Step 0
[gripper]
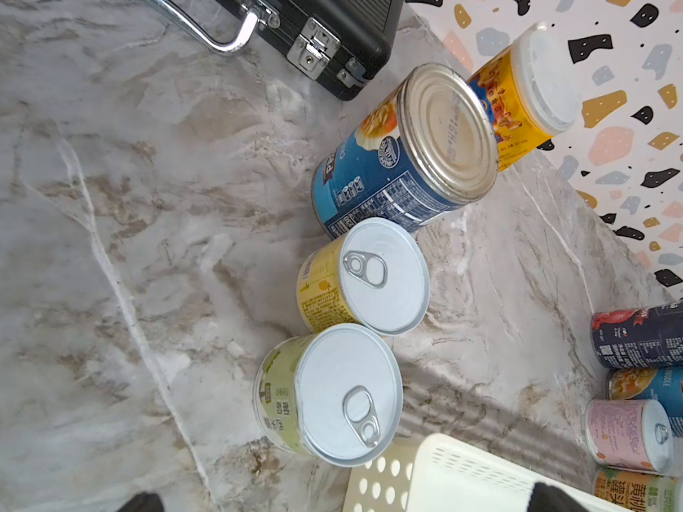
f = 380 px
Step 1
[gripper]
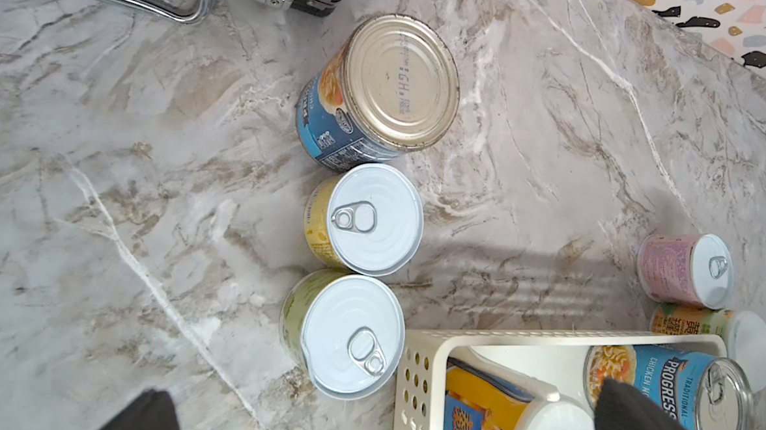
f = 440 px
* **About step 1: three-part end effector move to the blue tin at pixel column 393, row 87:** right 0 inches; up 0 inches; forward 8 inches
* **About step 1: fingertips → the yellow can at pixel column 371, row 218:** 9 inches
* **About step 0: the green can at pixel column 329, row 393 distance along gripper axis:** 4 inches
